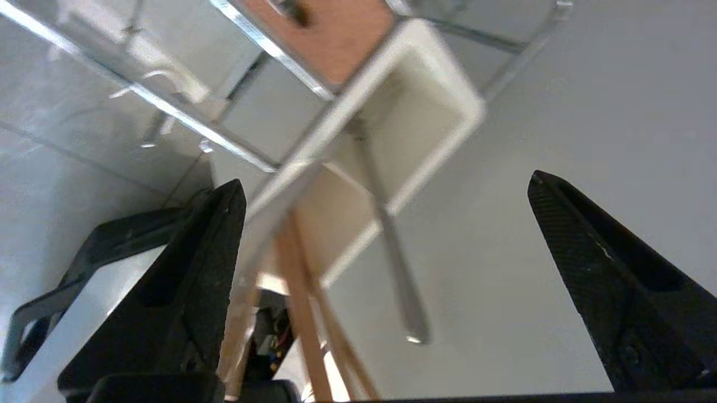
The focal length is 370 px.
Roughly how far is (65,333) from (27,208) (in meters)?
0.275

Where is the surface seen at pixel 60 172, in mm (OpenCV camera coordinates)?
(-550, -63, 665)

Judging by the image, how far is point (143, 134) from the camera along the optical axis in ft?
2.258

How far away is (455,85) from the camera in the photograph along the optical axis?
0.709 feet

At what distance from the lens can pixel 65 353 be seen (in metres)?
0.575

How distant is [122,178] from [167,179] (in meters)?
0.079

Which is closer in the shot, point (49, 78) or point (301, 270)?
point (301, 270)

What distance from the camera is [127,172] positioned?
71.1 centimetres

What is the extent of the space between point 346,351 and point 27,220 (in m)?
0.782

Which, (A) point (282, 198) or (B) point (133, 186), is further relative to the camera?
(B) point (133, 186)

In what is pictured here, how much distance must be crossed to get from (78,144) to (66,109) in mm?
64

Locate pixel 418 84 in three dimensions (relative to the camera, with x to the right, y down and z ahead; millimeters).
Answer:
(41, -83, 247)

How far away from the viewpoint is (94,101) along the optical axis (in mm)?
632

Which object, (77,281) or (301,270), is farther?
(77,281)

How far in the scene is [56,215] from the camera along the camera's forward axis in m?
0.699

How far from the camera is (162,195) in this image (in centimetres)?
75.9

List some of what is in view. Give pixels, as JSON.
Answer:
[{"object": "chopsticks", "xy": [296, 291]}, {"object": "silver fork", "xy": [391, 257]}, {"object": "cup", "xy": [437, 95]}]

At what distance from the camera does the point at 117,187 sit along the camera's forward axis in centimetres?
71.6
